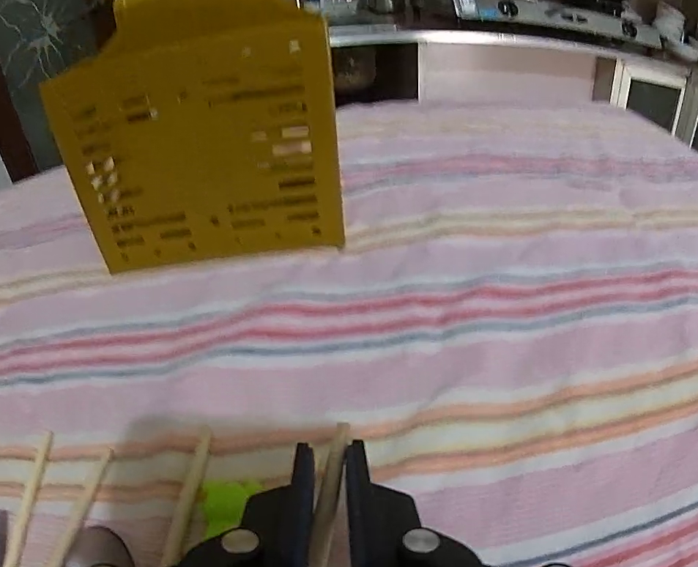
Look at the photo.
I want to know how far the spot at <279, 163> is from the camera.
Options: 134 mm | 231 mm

231 mm

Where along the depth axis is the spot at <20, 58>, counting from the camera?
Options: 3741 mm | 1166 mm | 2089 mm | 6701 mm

1166 mm

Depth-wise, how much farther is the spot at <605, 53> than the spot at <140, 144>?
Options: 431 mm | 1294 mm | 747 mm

747 mm

